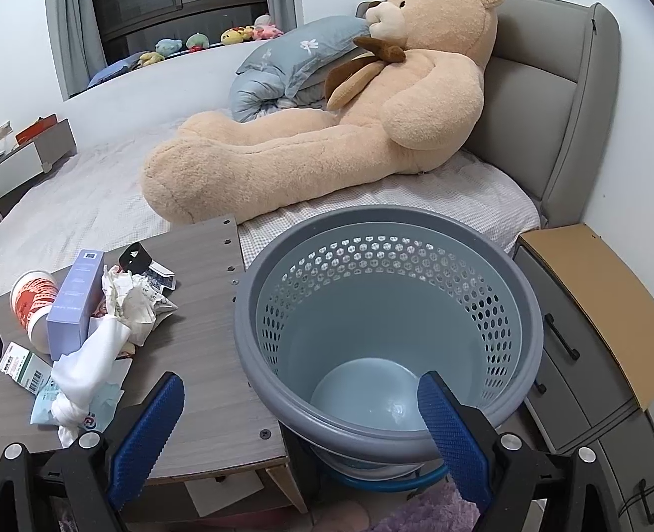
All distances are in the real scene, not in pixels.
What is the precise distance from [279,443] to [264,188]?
445mm

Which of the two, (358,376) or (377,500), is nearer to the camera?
(358,376)

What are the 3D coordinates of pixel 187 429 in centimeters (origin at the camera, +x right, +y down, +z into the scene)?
(-9.9, 11.5, 17.9)

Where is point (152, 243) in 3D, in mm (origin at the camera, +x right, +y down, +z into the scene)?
(-226, -35, 355)

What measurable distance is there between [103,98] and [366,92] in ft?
5.142

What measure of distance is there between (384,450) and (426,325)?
10.38 inches

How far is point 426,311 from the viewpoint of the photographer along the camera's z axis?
38.3cm

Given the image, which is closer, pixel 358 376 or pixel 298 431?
pixel 298 431

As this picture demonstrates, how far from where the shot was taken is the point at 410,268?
0.370 m

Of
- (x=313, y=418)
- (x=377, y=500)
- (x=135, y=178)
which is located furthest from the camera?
(x=135, y=178)

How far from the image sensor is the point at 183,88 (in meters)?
1.396

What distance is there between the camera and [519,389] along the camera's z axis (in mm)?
166

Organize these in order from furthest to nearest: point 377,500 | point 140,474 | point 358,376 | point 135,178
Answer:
point 135,178, point 377,500, point 358,376, point 140,474

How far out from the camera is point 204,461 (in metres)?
0.162

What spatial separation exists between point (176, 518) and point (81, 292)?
0.414m

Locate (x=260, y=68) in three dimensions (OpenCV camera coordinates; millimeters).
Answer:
(-252, -829, 1056)

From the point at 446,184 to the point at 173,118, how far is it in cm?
155.9

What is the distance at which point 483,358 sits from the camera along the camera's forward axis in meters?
0.287

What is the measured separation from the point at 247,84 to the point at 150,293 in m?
1.066

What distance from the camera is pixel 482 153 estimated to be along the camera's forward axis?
821mm

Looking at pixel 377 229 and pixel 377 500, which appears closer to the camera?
pixel 377 229

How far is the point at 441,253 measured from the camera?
0.336 metres

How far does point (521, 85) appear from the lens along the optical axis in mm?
599
